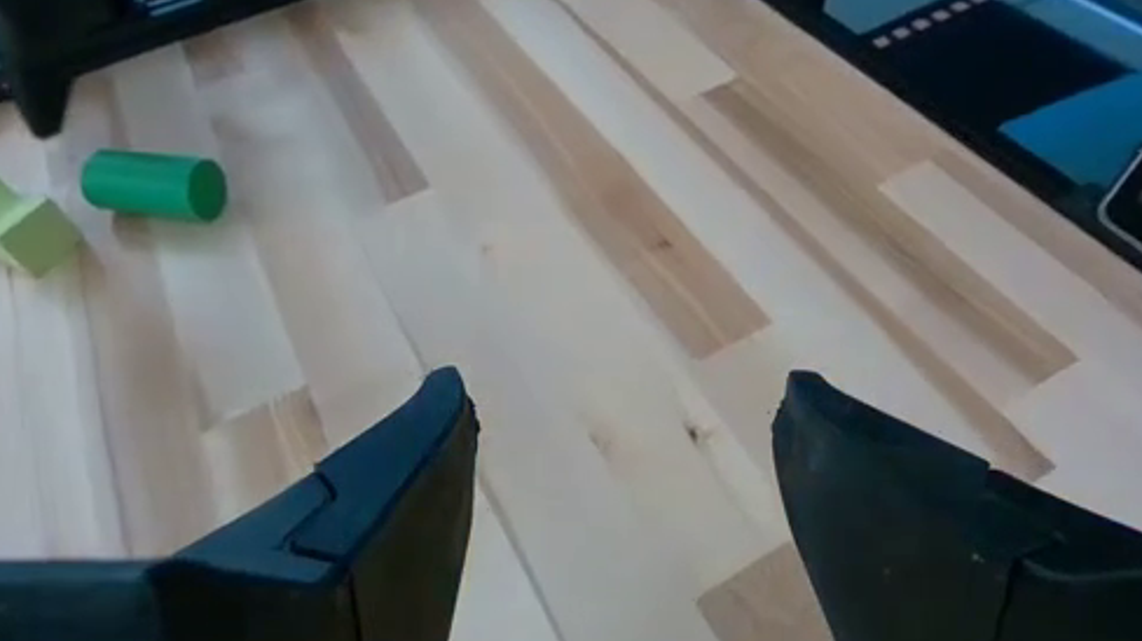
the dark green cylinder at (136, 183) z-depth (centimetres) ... 36
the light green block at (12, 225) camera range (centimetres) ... 34
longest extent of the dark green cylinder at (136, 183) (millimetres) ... 66
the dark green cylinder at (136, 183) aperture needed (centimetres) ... 3
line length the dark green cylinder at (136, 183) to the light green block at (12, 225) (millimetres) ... 55
